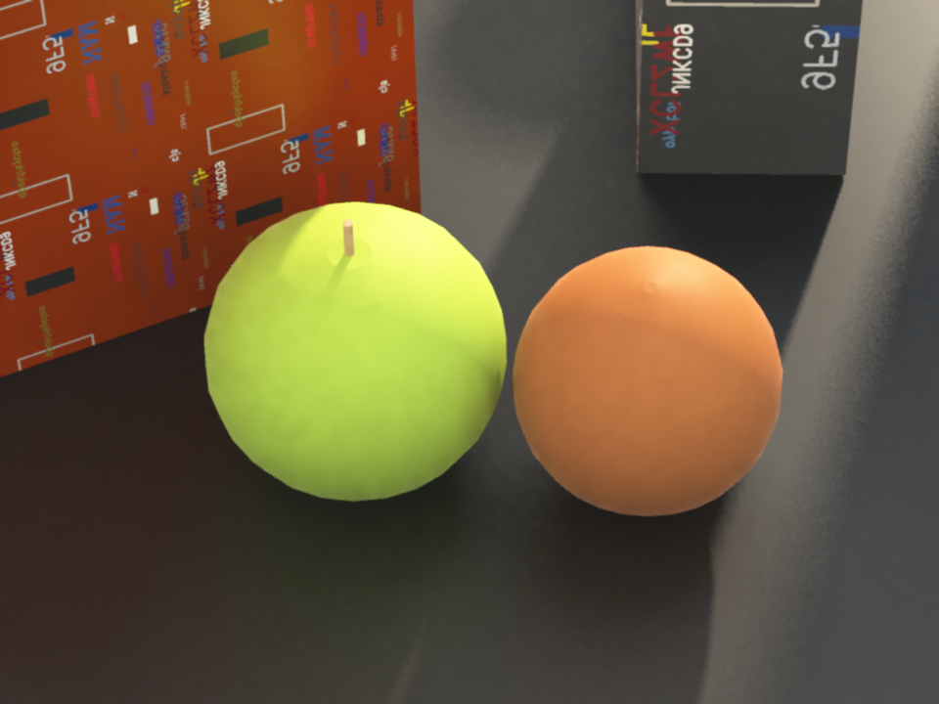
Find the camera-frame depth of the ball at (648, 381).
74.5 cm
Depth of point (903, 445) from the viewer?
80.7 cm
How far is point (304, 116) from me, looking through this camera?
81.2 cm
